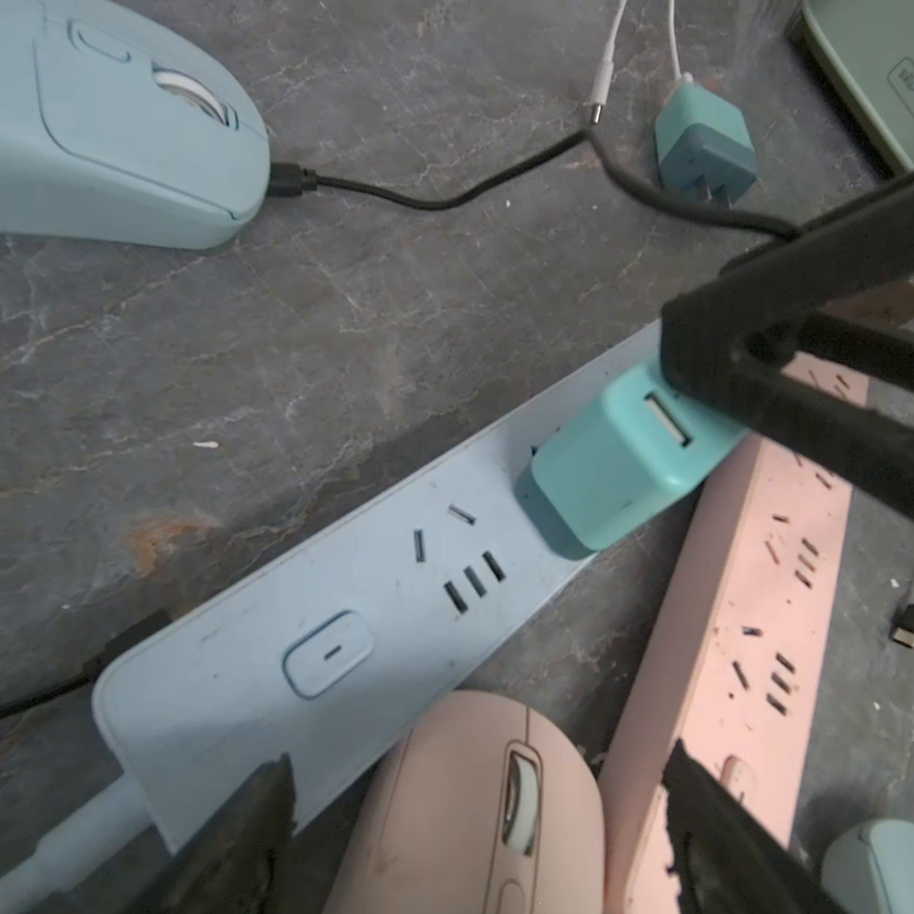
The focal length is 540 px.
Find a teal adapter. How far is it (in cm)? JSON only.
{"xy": [618, 464], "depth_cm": 10.9}
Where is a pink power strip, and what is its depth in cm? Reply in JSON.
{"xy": [758, 646], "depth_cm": 15.8}
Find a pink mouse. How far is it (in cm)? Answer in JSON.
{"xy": [462, 850], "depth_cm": 10.9}
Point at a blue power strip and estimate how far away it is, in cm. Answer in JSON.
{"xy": [245, 659], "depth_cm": 10.6}
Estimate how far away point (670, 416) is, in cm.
10.7
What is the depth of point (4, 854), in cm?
10.3
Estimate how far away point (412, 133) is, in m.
0.211
